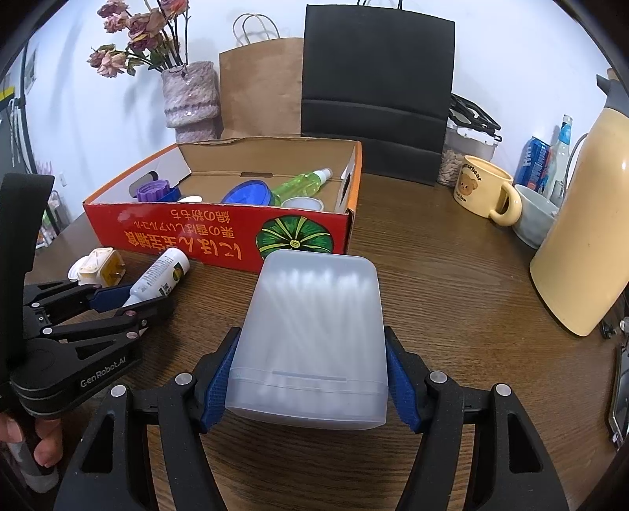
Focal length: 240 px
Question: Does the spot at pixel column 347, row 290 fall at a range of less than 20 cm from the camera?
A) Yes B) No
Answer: A)

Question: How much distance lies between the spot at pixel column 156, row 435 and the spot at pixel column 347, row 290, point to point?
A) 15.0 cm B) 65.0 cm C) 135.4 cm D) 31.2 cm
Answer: A)

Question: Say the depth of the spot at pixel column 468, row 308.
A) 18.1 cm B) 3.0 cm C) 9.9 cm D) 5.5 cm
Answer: A)

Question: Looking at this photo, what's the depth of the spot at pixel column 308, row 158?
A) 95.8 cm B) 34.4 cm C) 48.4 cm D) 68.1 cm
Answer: B)

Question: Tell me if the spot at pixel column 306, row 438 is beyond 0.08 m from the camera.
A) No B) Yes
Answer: B)

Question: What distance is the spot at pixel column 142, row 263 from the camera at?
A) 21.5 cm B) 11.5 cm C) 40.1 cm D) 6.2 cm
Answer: A)

